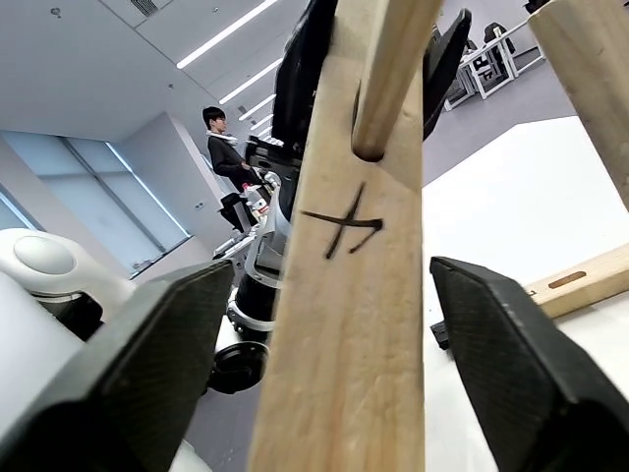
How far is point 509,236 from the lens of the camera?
404mm

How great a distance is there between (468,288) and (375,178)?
0.044 m

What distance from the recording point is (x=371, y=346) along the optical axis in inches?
3.08

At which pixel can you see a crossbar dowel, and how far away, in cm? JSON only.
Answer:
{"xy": [394, 59], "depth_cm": 7.3}

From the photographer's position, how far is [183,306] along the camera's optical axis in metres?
0.071

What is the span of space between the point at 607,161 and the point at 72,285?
38.3 centimetres

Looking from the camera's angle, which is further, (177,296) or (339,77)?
(339,77)

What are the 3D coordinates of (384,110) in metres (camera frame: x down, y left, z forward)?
(-0.041, -0.017, 0.087)

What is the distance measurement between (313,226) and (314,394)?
4.7cm

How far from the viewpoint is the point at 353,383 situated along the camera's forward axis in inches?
2.98

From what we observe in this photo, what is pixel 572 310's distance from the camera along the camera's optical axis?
258 millimetres

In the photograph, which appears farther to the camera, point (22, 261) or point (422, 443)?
point (22, 261)

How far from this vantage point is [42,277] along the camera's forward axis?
0.790 ft

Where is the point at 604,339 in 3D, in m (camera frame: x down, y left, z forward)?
(0.068, -0.213, 0.225)

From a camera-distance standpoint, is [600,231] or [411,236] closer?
[411,236]

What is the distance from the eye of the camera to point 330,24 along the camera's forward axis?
0.109 metres

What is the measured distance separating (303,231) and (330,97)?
4.5 cm

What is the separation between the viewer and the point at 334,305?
0.280 feet
